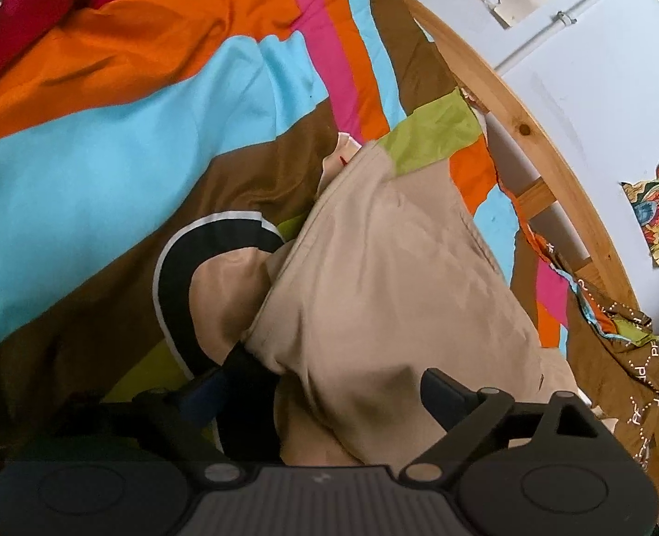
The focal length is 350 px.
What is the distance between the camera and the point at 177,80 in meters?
0.127

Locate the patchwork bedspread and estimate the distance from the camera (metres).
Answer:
(111, 153), 0.106 metres

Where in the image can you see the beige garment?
[389, 293]

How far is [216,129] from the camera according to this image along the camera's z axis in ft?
0.499

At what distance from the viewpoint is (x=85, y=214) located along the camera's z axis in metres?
0.097

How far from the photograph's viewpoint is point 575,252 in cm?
52.8

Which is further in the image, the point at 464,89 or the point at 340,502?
the point at 464,89

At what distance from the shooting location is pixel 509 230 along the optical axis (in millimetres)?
473

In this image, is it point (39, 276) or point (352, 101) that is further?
point (352, 101)

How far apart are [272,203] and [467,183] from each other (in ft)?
1.087

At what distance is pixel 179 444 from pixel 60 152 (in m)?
0.102

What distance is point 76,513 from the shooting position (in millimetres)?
35

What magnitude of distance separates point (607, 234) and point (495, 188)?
0.850 ft

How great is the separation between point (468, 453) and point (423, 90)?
0.387 metres

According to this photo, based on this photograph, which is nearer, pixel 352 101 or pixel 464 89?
pixel 352 101

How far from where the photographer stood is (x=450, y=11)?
45.4 centimetres

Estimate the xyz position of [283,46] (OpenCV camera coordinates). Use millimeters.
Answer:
(-31, -154, 202)

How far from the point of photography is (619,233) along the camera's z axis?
51.8 centimetres

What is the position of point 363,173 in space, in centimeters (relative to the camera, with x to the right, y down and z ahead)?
(2.0, -5.5, 19.6)
